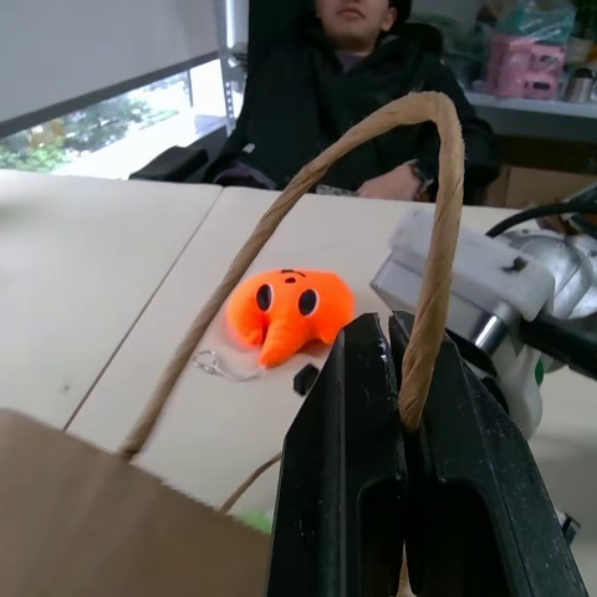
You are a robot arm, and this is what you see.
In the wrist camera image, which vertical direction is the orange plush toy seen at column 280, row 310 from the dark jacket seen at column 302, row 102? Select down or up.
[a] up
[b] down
[b] down
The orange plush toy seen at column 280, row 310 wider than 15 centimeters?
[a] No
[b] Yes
[a] No
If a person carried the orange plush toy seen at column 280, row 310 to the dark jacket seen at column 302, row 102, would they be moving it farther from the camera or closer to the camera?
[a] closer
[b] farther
[b] farther
